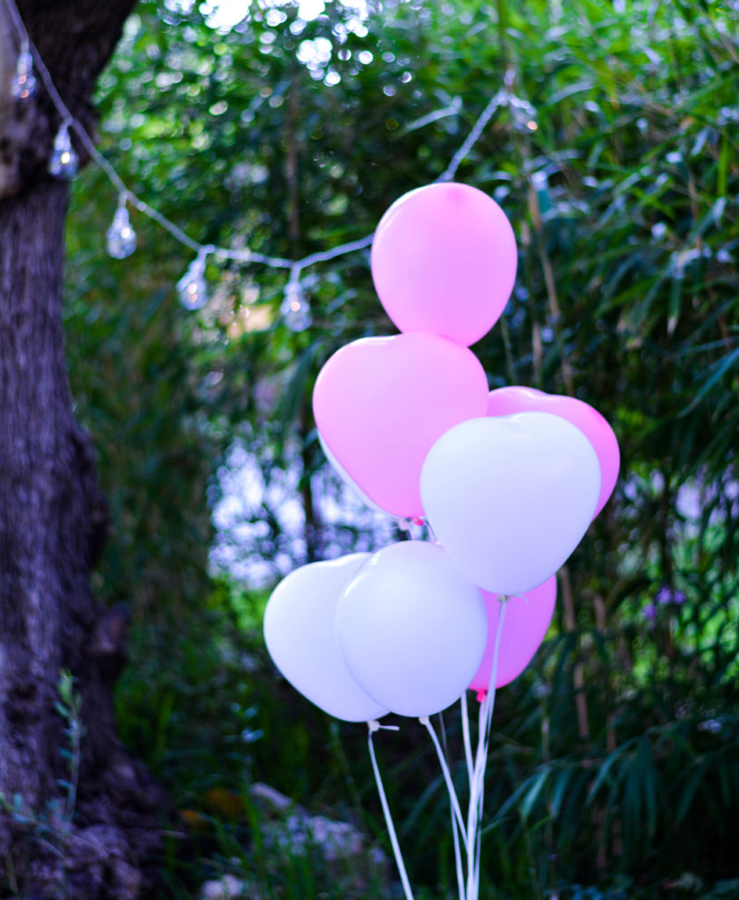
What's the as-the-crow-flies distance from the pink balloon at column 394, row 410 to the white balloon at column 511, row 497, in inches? roughly 9 in
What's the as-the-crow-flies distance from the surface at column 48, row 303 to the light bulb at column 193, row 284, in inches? roughly 15 in
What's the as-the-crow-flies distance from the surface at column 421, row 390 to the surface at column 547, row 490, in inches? roughly 10 in
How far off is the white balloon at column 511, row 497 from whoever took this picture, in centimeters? roughly 182 cm
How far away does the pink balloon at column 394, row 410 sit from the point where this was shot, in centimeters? roughly 194 cm
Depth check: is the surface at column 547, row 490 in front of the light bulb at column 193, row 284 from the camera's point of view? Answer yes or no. yes
